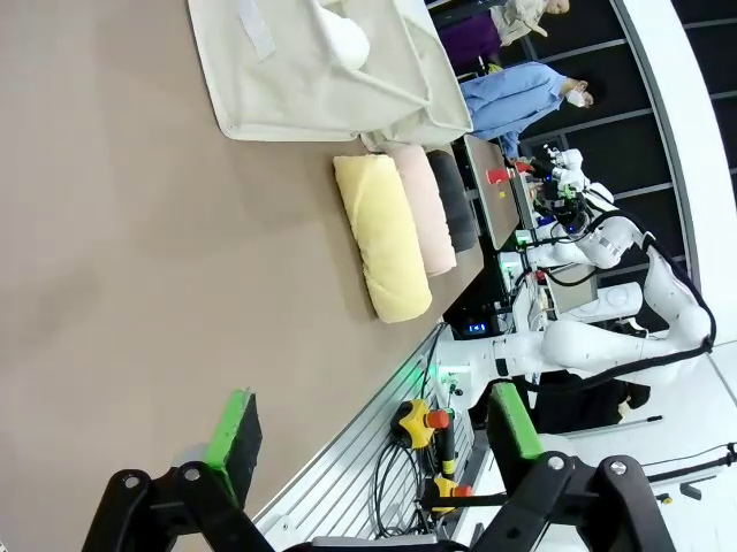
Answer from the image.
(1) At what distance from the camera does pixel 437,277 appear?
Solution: around 79.6 cm
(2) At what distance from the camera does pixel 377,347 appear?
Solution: around 54.2 cm
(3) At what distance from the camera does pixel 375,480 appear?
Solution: around 71.7 cm
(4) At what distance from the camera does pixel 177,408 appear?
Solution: around 27.2 cm
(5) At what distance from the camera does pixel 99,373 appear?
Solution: around 22.5 cm
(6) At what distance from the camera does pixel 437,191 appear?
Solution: around 66.2 cm
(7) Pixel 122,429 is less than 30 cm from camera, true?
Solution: yes
